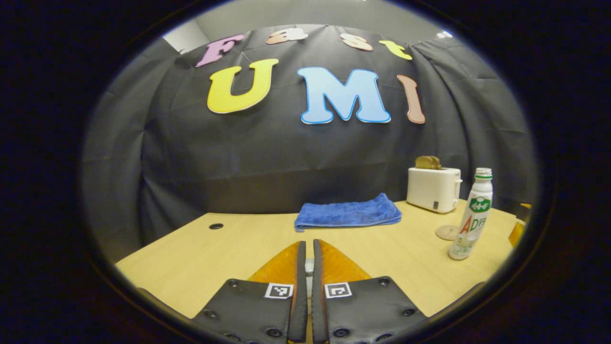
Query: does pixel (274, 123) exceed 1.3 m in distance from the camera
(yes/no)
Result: No
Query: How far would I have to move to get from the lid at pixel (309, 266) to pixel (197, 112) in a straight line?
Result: Just about 0.797 m.
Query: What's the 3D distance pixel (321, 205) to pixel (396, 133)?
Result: roughly 0.498 m
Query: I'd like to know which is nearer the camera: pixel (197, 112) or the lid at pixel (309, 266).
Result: The lid at pixel (309, 266) is in front.
